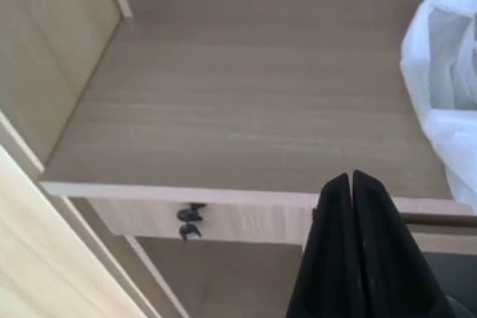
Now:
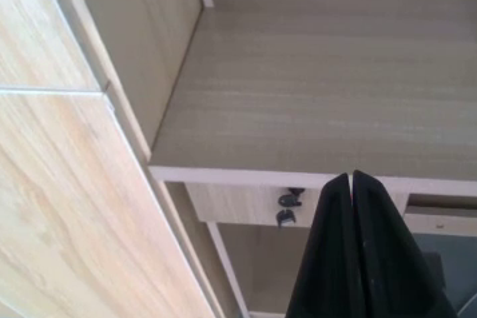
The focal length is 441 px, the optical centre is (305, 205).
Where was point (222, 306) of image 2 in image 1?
[164, 316]
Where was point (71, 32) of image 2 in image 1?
out of view
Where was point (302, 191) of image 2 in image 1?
[202, 206]
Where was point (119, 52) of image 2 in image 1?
out of view
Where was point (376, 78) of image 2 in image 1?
[285, 89]
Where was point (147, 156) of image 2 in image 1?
[40, 172]
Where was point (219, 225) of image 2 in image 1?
[137, 238]
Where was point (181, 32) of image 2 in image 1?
[89, 43]
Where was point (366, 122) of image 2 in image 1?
[268, 134]
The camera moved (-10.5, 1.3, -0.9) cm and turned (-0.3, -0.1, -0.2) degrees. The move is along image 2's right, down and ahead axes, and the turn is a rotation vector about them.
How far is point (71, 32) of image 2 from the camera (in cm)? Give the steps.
In image 1: out of view, so can't triangulate
Estimated depth ~ 32.1 cm
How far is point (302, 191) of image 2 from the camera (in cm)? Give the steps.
In image 1: (202, 206)
Lens distortion: small
Without the rotation = (202, 206) rotated by (0.3, 0.1, 0.2) degrees = (203, 203)
Shift in x = 203 - 302 = -99 px
Pixels from centre = 203 - 305 = -102 px
Depth = (focal length * move right - pixels from centre * move ahead) / shift = (441 * (-10.5) - (-102) * (-0.9)) / (-99) = (-4630.5 - 91.8) / (-99) = -4722.3 / (-99) = 47.7 cm
